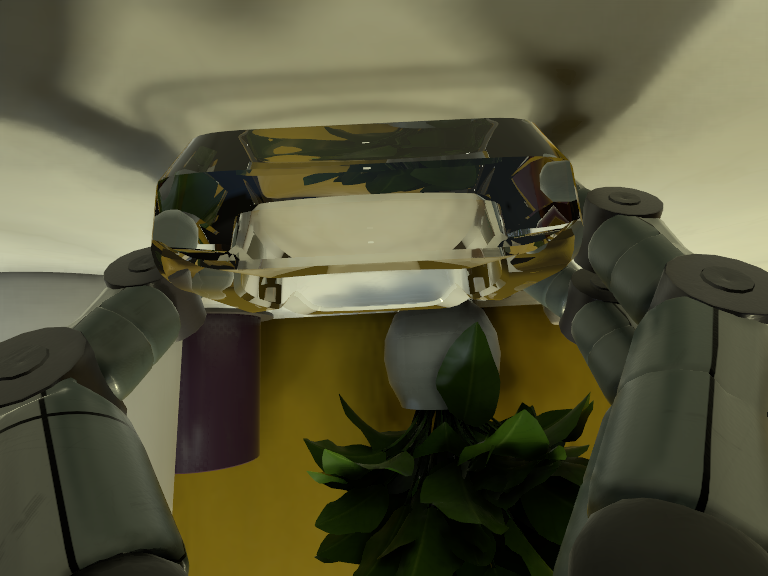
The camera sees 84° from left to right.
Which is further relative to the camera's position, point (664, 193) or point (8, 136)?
point (664, 193)

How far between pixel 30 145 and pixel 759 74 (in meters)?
0.170

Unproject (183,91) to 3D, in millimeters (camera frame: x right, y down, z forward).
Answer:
(-42, -41, 89)

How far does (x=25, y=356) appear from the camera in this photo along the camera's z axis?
2.98 inches

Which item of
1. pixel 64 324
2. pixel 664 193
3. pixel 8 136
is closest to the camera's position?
pixel 8 136

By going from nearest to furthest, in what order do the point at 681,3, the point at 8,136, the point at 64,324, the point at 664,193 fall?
the point at 681,3
the point at 8,136
the point at 664,193
the point at 64,324

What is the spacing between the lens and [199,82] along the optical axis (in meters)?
0.086

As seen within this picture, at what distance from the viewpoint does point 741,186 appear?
162 mm

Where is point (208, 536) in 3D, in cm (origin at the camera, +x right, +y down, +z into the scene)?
(-20.1, 28.5, 49.3)

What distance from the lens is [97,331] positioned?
0.274 feet

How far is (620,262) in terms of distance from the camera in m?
0.086

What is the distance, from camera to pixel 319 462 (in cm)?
33.4

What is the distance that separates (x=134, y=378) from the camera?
0.088 meters

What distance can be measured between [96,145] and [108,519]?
0.093 metres

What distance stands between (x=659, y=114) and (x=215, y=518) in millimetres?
563

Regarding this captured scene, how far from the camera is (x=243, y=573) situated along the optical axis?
487 millimetres

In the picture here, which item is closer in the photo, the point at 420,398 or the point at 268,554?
the point at 420,398

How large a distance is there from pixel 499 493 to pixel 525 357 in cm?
25.5

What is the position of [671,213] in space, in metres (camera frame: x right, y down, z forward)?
(0.127, -0.033, 0.190)

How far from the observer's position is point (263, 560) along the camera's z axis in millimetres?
489

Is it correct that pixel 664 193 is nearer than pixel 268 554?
Yes

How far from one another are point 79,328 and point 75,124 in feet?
0.162

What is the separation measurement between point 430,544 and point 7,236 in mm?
307
